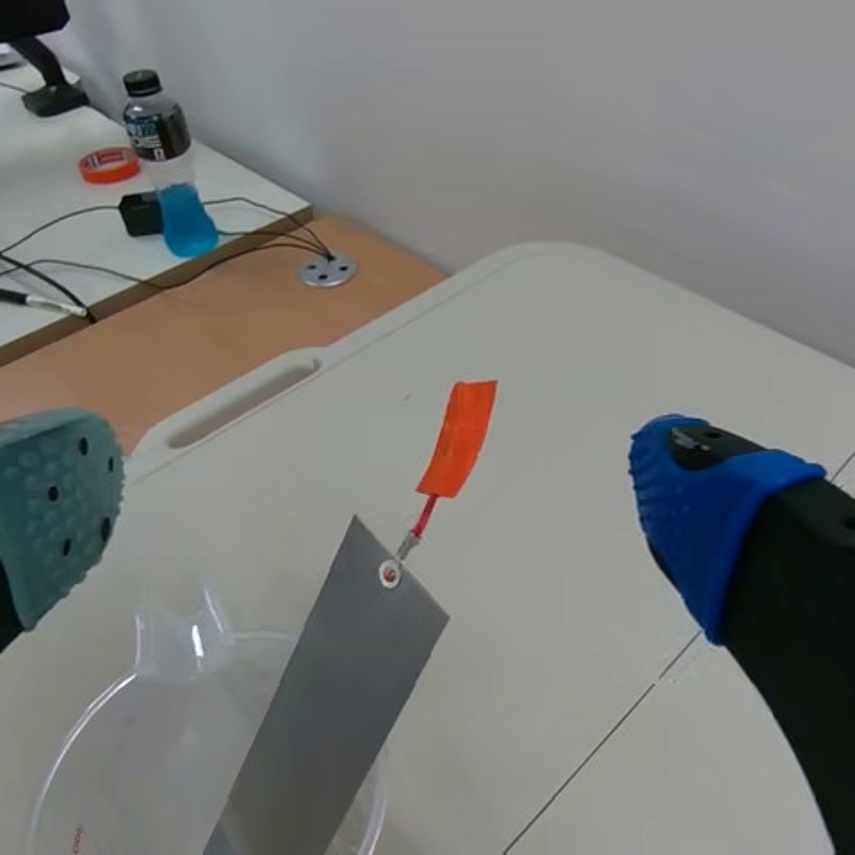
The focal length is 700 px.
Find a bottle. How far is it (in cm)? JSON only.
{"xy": [152, 116], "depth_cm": 80.1}
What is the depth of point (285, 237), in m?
0.975
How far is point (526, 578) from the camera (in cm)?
32.6
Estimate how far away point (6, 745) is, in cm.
27.8
